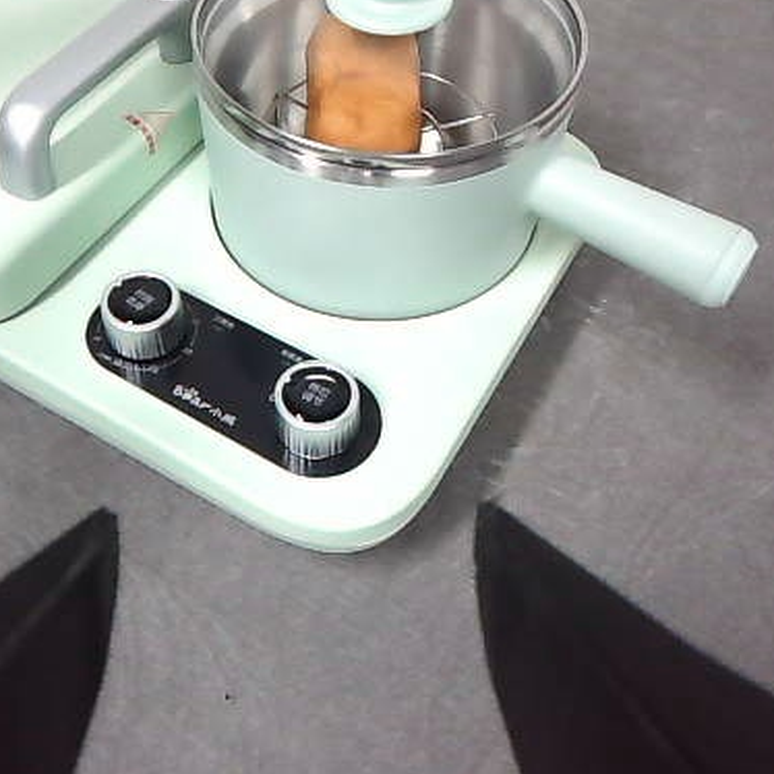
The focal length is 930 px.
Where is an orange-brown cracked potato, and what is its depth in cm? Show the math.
Position in the image: (365, 83)
Opposite edges: (309, 83), (419, 83)
Apparent span = 419 - 309 = 110 px
Real span ≈ 4.4 cm
Distance from the camera = focal length * real span / apparent span = 930 * 4.4 / 110 = 37.2 cm
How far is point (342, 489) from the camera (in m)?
0.349
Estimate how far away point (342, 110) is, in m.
0.369
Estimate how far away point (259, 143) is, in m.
0.347
